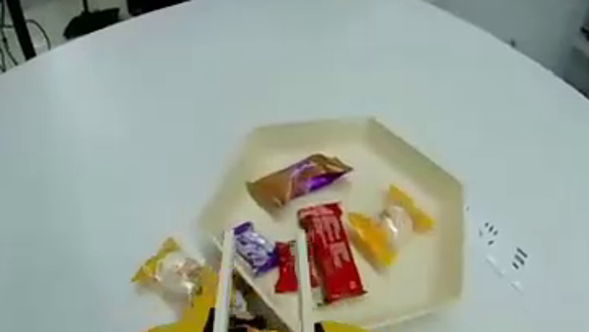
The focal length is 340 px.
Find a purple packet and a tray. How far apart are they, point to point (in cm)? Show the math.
Purple packet: at (256, 248), depth: about 24.8 cm
Tray: at (422, 280), depth: about 23.2 cm
Offset in the image plane: about 13.0 cm
Depth offset = 24.8 - 23.2 = 1.6 cm
Distance = sqrt(offset in the image plane^2 + depth offset^2) = sqrt(13.0^2 + 1.6^2) = 13.1 cm
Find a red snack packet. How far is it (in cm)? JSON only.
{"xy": [321, 220], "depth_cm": 25.9}
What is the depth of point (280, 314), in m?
0.198
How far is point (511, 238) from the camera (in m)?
0.263
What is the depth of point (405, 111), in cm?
39.4
